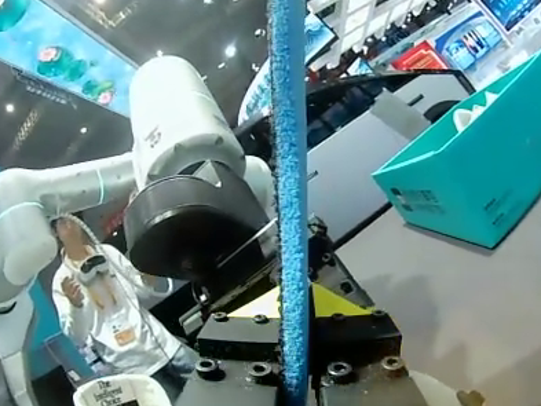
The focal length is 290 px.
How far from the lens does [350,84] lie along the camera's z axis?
2517mm

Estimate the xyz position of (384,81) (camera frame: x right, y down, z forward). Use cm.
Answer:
(107.4, -115.0, 245.6)

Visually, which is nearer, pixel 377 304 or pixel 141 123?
pixel 141 123

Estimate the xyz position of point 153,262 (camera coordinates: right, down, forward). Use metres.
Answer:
(-0.071, 0.036, 0.164)

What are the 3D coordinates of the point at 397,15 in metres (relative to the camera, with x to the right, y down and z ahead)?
(3.424, -5.190, 6.335)

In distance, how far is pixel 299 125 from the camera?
6.3cm

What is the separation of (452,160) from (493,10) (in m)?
8.00

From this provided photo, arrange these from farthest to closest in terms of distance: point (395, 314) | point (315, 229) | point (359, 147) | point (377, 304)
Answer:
point (359, 147)
point (377, 304)
point (395, 314)
point (315, 229)

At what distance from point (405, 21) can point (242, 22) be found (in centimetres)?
450.9

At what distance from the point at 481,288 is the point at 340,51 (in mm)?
7864

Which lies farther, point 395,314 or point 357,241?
point 357,241

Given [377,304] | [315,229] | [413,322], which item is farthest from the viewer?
[377,304]

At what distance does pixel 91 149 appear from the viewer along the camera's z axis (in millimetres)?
6288

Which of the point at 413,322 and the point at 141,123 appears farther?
the point at 413,322

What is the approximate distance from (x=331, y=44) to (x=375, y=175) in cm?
748.7

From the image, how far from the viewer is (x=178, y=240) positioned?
16.0 centimetres

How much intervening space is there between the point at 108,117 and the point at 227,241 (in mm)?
7173

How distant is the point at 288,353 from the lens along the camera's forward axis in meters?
0.07

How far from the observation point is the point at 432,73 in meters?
2.35

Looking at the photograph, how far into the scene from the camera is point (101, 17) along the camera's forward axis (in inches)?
159.54

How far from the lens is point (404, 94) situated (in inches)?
94.45

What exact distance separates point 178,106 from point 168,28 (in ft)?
20.92

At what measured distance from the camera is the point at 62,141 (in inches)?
217.22
